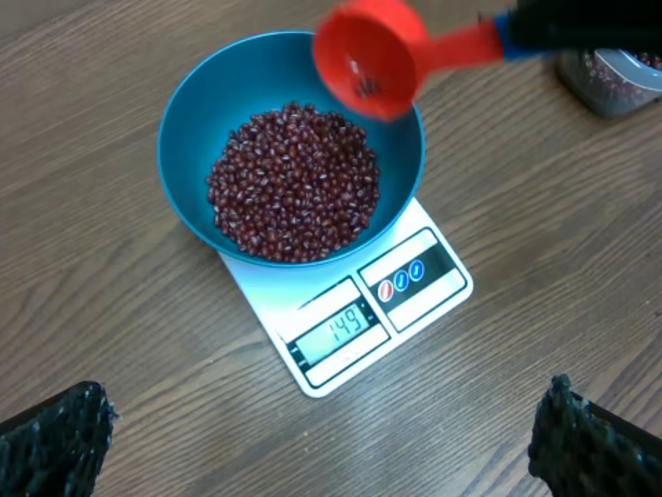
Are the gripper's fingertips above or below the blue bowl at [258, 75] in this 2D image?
below
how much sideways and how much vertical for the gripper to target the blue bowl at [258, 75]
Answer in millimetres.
52 to the left, then 43 up
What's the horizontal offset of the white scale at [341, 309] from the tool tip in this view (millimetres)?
9 to the right
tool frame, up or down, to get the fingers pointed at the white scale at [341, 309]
down
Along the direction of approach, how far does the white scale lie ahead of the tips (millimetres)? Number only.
208
